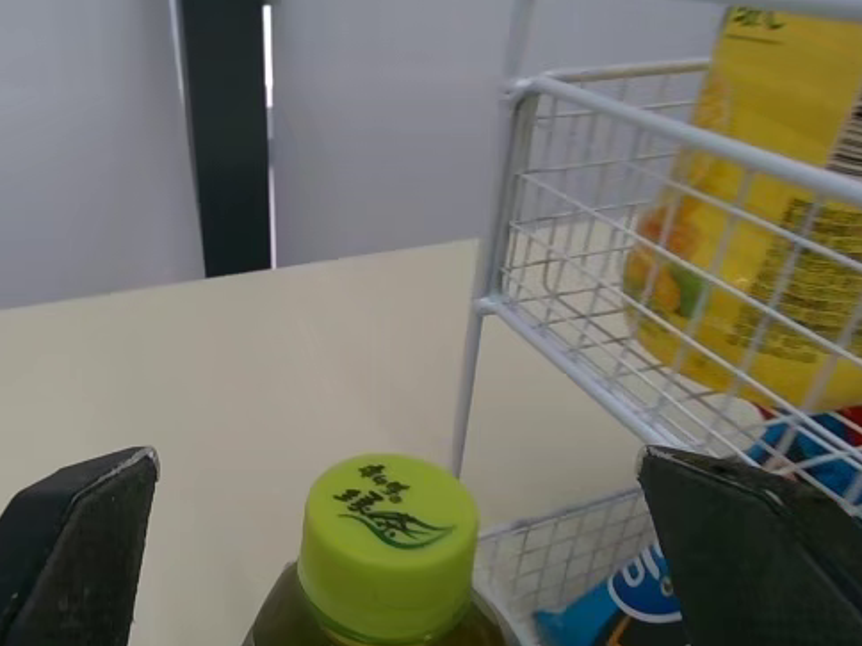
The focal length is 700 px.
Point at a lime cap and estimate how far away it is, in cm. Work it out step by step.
Pixel: (387, 552)
Endpoints: (303, 543), (472, 559)
Apparent span = sqrt((472 - 303)^2 + (559 - 543)^2) = 170 px
Real span: about 2.7 cm
Distance from the camera = focal length * real span / apparent span = 700 * 2.7 / 170 = 11.1 cm
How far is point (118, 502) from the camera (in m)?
0.084
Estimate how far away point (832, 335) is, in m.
0.136
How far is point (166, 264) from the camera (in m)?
0.681
